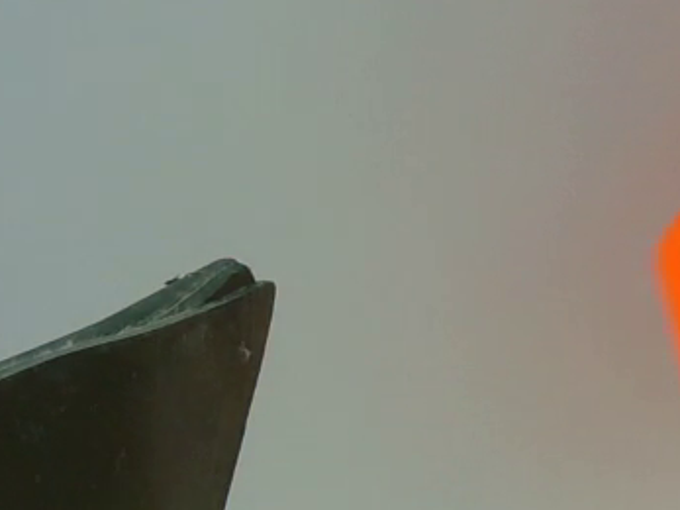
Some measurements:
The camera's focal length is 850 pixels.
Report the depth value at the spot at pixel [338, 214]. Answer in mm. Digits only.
512

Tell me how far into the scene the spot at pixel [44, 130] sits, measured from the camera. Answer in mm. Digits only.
477

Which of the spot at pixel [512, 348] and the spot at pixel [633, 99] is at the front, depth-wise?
spot at pixel [633, 99]

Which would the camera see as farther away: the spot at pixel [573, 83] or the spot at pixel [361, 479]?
spot at pixel [361, 479]

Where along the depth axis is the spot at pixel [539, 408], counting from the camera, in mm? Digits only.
591

